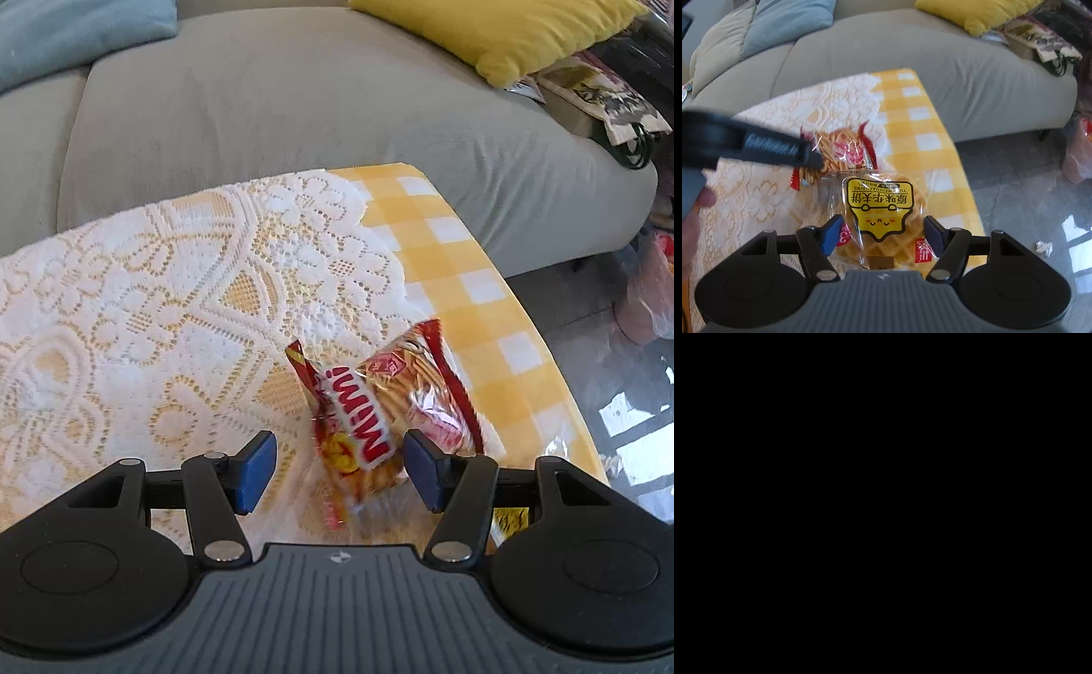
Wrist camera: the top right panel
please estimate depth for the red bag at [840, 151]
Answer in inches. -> about 8 inches
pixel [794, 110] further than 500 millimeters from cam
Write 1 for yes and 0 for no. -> 0
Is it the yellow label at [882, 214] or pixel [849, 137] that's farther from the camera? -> pixel [849, 137]
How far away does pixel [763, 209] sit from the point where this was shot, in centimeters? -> about 20 centimeters
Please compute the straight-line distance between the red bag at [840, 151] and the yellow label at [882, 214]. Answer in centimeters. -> about 9 centimeters
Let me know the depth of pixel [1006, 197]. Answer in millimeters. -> about 584 millimeters
